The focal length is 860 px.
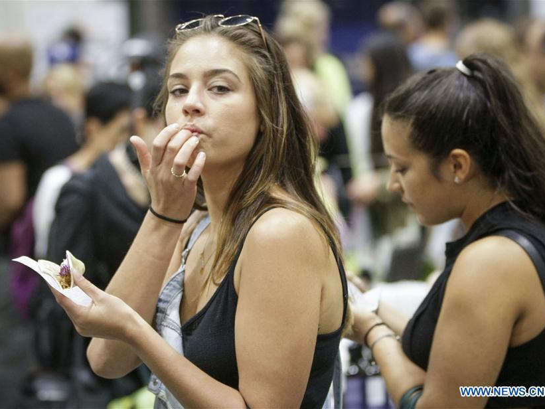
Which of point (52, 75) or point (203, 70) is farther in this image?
point (52, 75)

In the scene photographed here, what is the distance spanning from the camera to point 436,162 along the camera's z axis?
246cm

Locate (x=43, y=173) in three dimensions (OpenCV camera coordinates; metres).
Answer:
(-1.42, -0.19, 5.35)

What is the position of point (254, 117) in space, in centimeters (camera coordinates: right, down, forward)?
(-5, -22, 218)

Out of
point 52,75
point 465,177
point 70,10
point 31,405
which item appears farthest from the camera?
point 70,10

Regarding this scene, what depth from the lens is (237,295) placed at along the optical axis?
6.78ft

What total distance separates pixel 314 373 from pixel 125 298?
51 cm

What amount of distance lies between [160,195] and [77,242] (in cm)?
178

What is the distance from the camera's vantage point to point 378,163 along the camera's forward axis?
235 inches

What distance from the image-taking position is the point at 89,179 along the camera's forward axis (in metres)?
3.81

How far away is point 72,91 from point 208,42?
5736 millimetres

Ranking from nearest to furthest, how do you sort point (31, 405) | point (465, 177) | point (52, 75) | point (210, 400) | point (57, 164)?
1. point (210, 400)
2. point (465, 177)
3. point (31, 405)
4. point (57, 164)
5. point (52, 75)

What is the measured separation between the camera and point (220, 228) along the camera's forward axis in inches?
87.1

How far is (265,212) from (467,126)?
0.71 meters

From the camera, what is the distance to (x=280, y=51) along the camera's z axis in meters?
2.32

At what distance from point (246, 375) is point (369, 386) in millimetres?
1234

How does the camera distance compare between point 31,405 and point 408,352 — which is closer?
point 408,352

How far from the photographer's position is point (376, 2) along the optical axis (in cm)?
1374

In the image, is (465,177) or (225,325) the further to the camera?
(465,177)

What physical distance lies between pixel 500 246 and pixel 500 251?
0.7 inches

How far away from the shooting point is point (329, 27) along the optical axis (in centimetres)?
1380

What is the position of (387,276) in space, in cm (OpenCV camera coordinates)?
(63, 39, 473)

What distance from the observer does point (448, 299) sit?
7.54 feet
